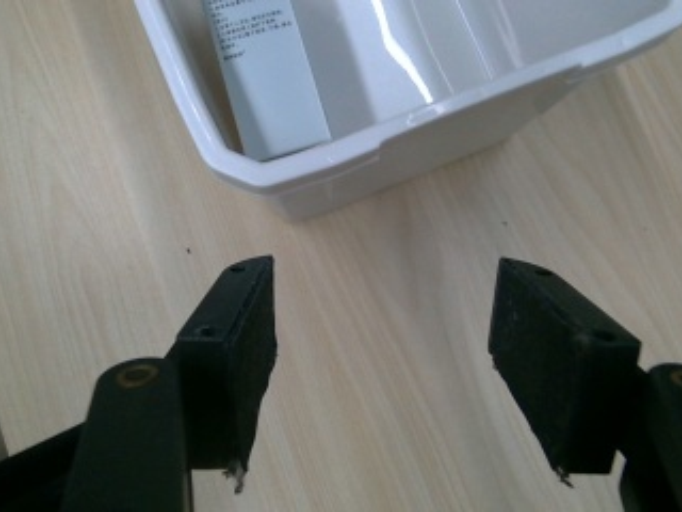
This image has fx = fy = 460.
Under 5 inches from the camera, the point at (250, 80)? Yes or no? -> No.
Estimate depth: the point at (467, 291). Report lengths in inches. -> Maybe 10.8 inches.
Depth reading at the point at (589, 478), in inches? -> About 10.5 inches from the camera.
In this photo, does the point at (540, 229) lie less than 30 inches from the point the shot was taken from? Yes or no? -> Yes.
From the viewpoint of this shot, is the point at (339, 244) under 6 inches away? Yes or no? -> No.
